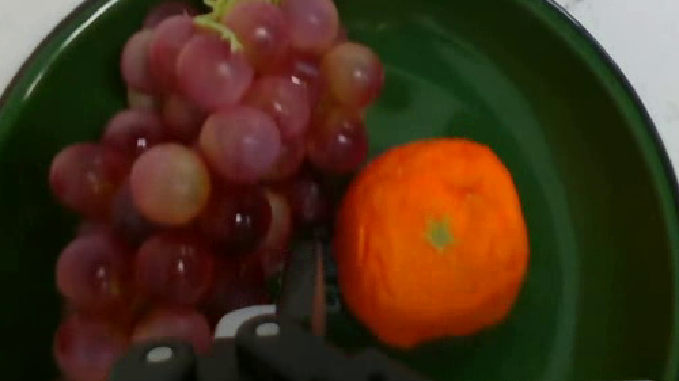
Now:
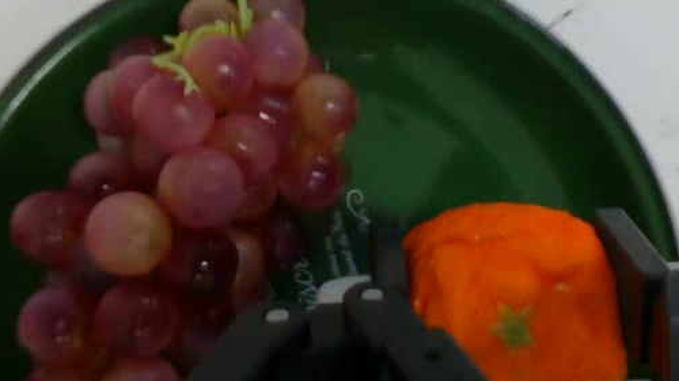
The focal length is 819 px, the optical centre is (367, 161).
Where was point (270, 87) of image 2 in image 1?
[303, 52]
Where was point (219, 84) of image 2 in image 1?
[256, 47]
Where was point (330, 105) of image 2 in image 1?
[358, 72]
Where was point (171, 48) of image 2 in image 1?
[210, 10]
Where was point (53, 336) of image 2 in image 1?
[93, 283]
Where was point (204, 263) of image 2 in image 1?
[238, 218]
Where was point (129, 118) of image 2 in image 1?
[170, 75]
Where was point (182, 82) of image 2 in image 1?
[227, 40]
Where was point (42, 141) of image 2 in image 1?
[74, 98]
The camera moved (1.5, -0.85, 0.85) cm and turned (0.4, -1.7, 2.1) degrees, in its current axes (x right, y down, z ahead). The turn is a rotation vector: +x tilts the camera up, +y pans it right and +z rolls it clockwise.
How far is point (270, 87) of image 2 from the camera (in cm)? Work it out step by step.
Match in image 1: (303, 52)
Lens distortion: small
Corrected for the turn = (303, 52) rotated by (-0.4, 1.7, -2.1) degrees = (324, 60)
Shift in x = 324 - 270 = 54 px
Pixels from centre = 324 - 367 = -43 px
Depth = (focal length * move right - pixels from centre * move ahead) / shift = (819 * 1.5 - (-43) * 0.85) / 54 = (1228.5 - (-36.55)) / 54 = 1265.05 / 54 = 23.4 cm
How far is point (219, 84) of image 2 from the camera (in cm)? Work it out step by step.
Match in image 1: (256, 47)
Lens distortion: small
Corrected for the turn = (256, 47) rotated by (-0.4, 1.7, -2.1) degrees = (277, 57)
Shift in x = 277 - 219 = 58 px
Pixels from centre = 277 - 367 = -90 px
Depth = (focal length * move right - pixels from centre * move ahead) / shift = (819 * 1.5 - (-90) * 0.85) / 58 = (1228.5 - (-76.5)) / 58 = 1305 / 58 = 22.5 cm
